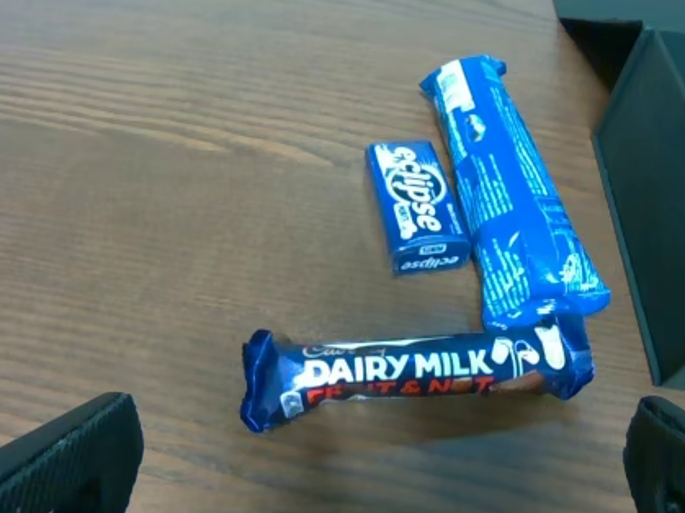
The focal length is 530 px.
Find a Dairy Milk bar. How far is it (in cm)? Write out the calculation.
Position in the image: (416, 374)
Edge pixels: (245, 382), (593, 361)
Size in pixels = sqrt((593 - 245)^2 + (382 - 361)^2) = 349 px
Actual size: about 14.0 cm
Distance from the camera = focal length * actual size / size in pixels = 530 * 14.0 / 349 = 21.3 cm
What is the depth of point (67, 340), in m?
0.23
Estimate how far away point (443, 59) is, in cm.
40.0
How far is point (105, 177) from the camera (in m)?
0.29
